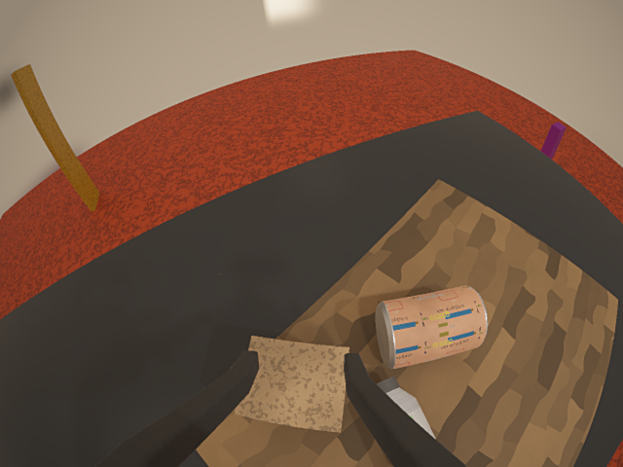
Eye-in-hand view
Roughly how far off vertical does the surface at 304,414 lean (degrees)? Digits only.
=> 90
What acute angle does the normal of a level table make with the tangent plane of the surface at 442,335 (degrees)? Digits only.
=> 56
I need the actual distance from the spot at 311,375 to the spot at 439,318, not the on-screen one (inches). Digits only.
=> 5
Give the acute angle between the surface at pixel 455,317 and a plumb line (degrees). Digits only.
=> 79
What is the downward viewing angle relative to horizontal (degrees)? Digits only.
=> 50
